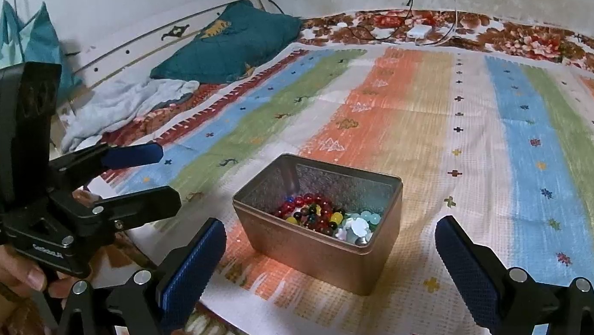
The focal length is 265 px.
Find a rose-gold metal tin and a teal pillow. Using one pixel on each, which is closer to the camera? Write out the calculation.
Rose-gold metal tin: at (336, 255), depth ≈ 19.1 cm
Teal pillow: at (233, 44), depth ≈ 84.0 cm
Depths: 19.1 < 84.0
Answer: rose-gold metal tin
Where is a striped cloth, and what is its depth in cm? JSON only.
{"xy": [508, 135], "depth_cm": 37.0}
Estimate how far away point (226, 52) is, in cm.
80.3
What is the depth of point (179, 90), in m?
0.735
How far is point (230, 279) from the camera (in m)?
0.230
